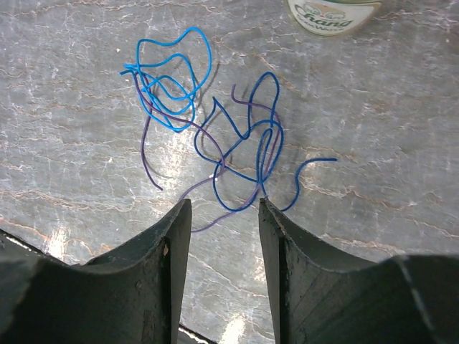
Right now, the bottle at [323, 17] is 4.5 inches from the gripper tips.
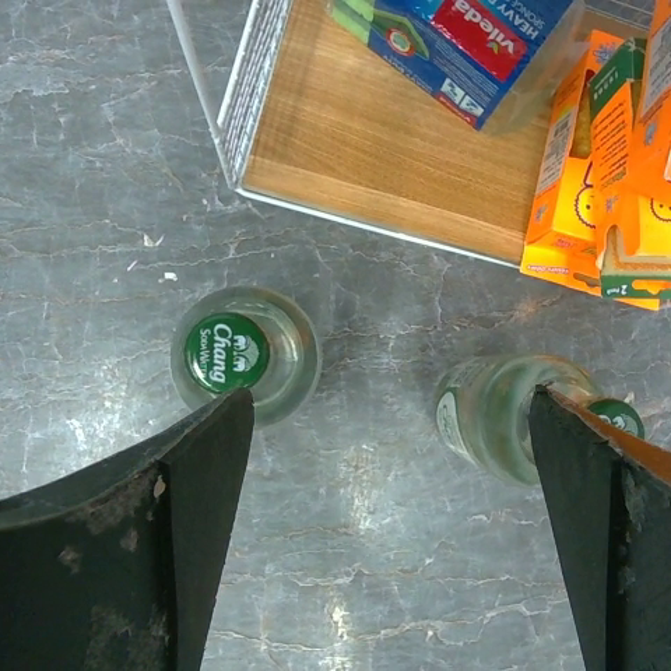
Right now, the bottle at [485, 394] is 4.4 inches from the gripper tips.
